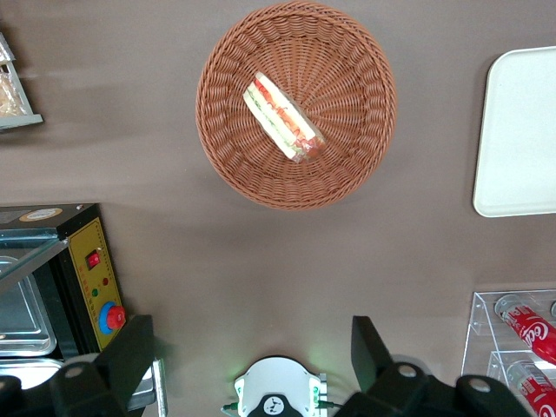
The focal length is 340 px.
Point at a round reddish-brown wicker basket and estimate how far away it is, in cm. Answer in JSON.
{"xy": [347, 165], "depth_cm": 54.4}
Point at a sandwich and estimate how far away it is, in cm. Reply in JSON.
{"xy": [283, 117], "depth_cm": 45.2}
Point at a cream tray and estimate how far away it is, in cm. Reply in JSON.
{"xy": [521, 130], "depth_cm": 53.9}
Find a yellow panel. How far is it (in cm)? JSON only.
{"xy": [82, 270], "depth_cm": 55.1}
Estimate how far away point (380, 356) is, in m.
0.11
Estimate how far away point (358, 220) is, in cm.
60.5
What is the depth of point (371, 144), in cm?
51.6
